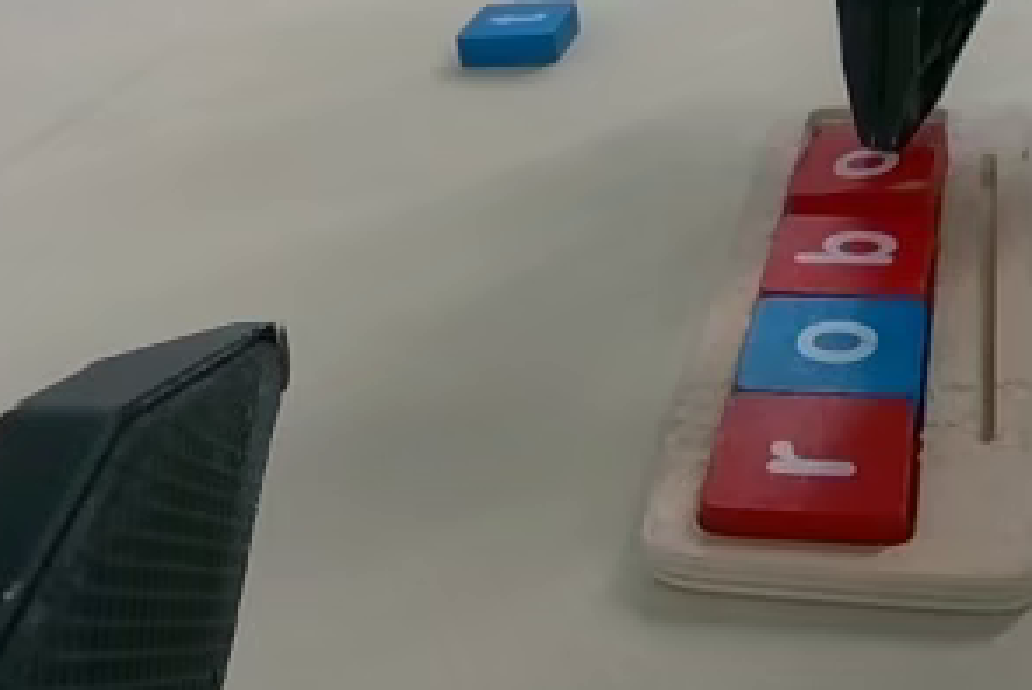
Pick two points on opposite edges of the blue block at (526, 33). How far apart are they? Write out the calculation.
Actual size: about 3.6 cm
Opposite edges: (460, 33), (575, 33)
Size in the image = 575 - 460 = 115 px
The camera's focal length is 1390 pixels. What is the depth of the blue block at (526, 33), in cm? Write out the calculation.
Depth = focal length * actual size / size in the image = 1390 * 3.6 / 115 = 43.5 cm
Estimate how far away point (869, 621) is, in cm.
21.3
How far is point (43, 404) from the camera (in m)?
0.078
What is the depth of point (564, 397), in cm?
27.5
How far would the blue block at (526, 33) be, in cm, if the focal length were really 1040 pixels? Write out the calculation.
Depth = focal length * actual size / size in the image = 1040 * 3.6 / 115 = 32.6 cm
